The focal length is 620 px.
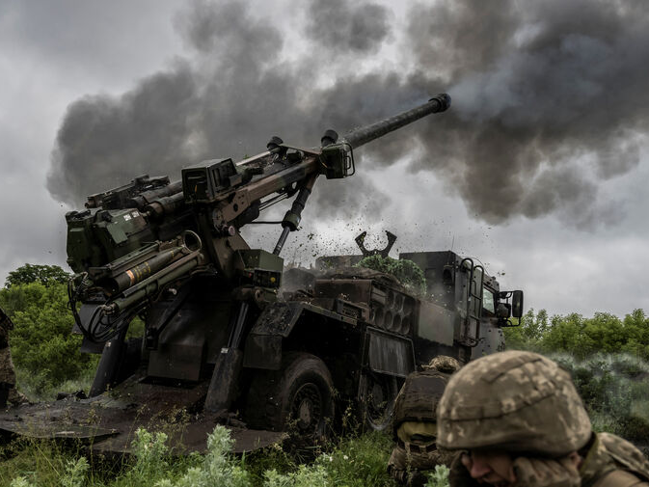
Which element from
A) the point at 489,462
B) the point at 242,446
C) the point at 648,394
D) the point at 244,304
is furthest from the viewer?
the point at 648,394

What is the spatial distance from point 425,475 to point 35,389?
11883 mm

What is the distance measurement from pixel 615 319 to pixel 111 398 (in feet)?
91.0

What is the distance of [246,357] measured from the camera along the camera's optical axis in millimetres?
6332

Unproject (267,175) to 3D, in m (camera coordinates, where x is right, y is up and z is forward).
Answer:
(-0.69, 0.84, 7.57)

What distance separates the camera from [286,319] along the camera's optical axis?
21.0 ft

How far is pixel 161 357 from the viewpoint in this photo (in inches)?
274

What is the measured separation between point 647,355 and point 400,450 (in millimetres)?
25044

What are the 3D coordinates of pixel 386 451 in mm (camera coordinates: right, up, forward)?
(658, -2222, 6618)

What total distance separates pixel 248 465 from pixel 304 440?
4.05 ft

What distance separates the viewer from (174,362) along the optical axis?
6879mm

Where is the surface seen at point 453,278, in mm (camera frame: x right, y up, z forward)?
(2217, -595, 10638)

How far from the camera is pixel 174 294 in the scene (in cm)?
621

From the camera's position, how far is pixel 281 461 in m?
5.70

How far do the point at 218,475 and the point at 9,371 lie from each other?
4994mm

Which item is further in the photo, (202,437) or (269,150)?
(269,150)

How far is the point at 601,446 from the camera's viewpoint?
171 cm

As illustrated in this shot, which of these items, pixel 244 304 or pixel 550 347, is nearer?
pixel 244 304

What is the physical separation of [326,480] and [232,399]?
2.01m

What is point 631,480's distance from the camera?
163cm

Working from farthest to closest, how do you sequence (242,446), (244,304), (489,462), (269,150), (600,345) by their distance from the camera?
(600,345) > (269,150) > (244,304) > (242,446) > (489,462)

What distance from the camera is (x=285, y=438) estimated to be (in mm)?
5701

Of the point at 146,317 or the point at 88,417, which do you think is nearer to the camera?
the point at 88,417
